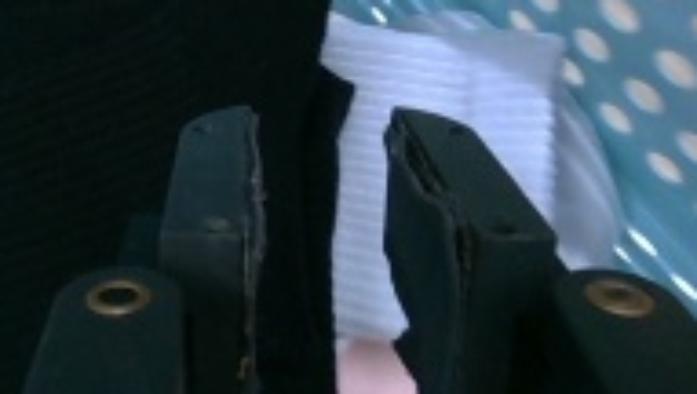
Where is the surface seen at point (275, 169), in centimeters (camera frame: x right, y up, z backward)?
(-1.6, 0.6, -16.7)

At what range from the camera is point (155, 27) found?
175 millimetres

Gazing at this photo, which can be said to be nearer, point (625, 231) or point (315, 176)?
point (315, 176)

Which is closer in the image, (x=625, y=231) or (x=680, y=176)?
(x=680, y=176)

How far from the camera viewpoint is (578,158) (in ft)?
0.619

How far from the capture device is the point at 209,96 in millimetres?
173

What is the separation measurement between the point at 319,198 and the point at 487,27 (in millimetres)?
62

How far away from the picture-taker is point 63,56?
0.176 m

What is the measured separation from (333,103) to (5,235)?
79 millimetres

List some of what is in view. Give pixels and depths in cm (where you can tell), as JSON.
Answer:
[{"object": "white ribbed cloth", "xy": [476, 114]}, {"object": "black sock", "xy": [23, 162], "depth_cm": 17.2}]

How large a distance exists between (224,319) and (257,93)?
101 mm

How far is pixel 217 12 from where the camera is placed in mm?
173

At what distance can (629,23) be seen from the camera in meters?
0.159

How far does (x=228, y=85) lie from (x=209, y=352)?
0.343ft

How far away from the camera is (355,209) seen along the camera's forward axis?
0.588 feet

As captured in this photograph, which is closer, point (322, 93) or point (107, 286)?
point (107, 286)

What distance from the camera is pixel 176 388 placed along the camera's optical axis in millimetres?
60

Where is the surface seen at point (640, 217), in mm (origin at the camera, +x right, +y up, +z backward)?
(70, -4, -203)
